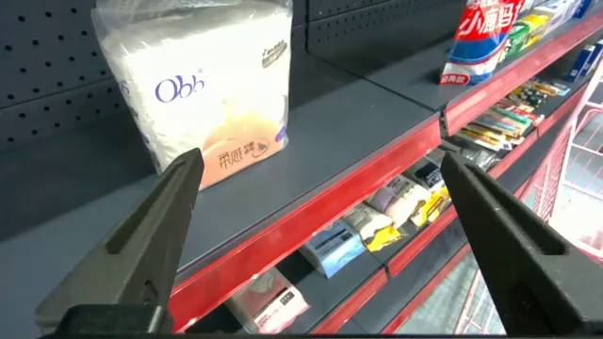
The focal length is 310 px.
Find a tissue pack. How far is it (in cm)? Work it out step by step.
Pixel: (203, 89)
Edge pixels: (122, 94), (288, 94)
Span in pixels = 288 - 122 = 166 px
Actual span ≈ 16.0 cm
Depth = focal length * actual span / span in pixels = 310 * 16.0 / 166 = 29.9 cm
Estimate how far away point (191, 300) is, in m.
0.278
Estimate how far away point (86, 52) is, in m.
0.417
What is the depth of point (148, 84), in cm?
24.8
